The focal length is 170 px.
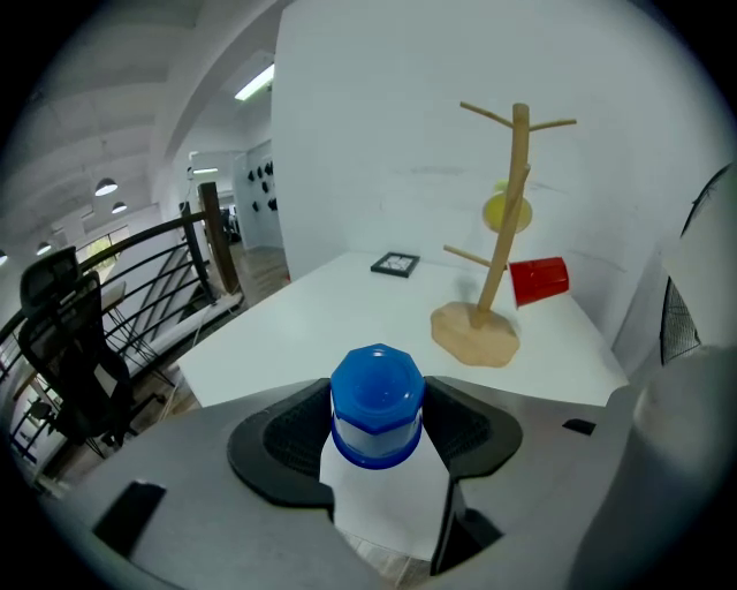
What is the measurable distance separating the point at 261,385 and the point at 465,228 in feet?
1.96

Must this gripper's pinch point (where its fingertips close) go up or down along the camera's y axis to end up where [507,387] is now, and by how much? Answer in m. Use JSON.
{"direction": "down", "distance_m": 0.073}

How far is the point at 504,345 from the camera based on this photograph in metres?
0.24

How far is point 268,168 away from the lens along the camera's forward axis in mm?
2785

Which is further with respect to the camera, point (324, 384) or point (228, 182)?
point (228, 182)

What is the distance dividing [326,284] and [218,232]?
5.589 feet

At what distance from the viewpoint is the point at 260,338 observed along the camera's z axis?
265mm

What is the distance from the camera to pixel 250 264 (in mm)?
2901

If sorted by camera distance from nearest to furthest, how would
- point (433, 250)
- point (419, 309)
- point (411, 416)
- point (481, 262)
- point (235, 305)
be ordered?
point (411, 416) → point (481, 262) → point (419, 309) → point (433, 250) → point (235, 305)

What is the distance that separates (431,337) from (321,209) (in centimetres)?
63.2

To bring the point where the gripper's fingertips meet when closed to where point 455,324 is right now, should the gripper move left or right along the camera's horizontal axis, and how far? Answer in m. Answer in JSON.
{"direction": "right", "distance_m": 0.136}

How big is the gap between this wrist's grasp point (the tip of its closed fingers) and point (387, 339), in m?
0.16

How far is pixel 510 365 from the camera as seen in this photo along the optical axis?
8.35 inches

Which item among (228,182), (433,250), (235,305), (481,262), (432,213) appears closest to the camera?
(481,262)

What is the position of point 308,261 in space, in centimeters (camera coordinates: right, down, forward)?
(-31.4, -16.1, 81.1)

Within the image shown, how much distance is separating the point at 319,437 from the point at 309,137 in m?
0.84

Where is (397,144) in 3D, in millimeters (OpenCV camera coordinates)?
(76, -453, 430)

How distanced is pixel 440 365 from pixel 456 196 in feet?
1.52

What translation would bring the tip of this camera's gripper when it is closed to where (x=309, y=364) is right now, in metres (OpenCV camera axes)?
(-0.097, 0.046, 0.117)

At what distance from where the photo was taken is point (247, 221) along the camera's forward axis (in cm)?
347.6

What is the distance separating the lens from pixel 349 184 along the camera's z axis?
1.821 ft

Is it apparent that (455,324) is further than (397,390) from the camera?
Yes

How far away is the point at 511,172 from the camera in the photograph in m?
0.16

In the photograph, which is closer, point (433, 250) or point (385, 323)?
point (385, 323)

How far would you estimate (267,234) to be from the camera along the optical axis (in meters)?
3.62

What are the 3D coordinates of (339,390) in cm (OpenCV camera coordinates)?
(-1.6, 4.6, 7.7)

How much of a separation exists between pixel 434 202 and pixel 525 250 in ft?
1.02
